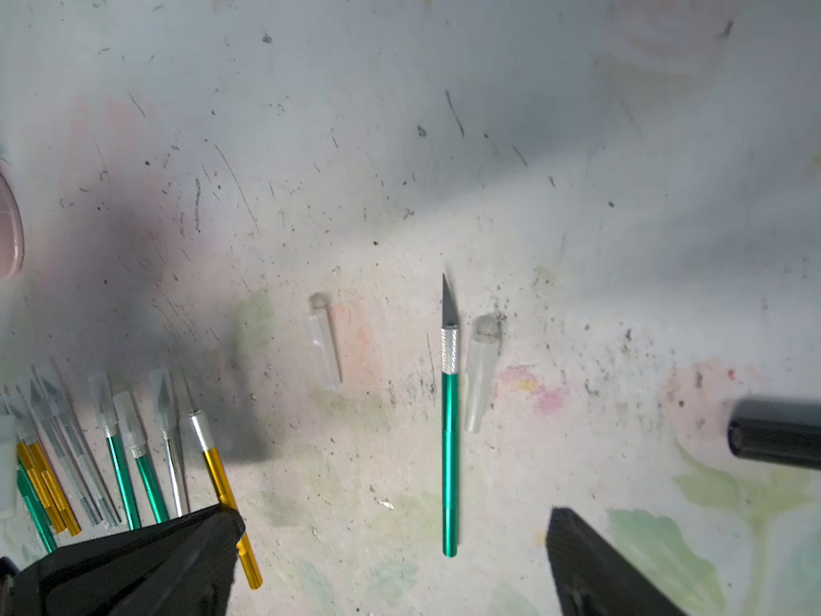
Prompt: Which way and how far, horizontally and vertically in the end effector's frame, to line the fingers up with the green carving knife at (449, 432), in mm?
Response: Go 32mm to the right and 39mm down.

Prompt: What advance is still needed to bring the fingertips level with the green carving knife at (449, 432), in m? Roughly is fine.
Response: Still 0.08m.

